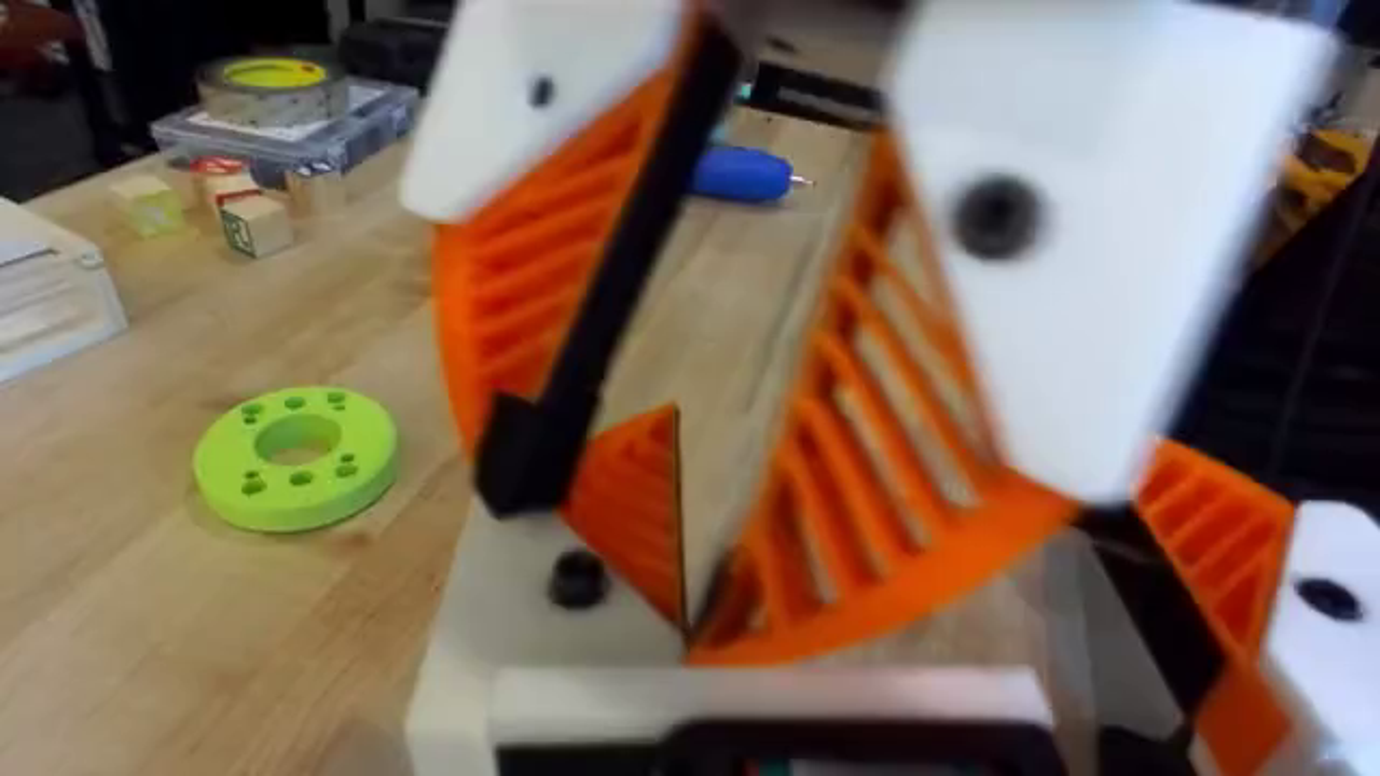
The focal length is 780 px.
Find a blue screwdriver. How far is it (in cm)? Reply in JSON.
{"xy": [740, 175], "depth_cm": 68.4}
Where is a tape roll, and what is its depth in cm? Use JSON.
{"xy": [272, 87], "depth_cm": 63.2}
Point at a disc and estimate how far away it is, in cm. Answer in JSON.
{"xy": [296, 455], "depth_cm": 38.6}
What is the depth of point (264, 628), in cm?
31.4
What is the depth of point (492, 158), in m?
0.154
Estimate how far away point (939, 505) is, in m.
0.111
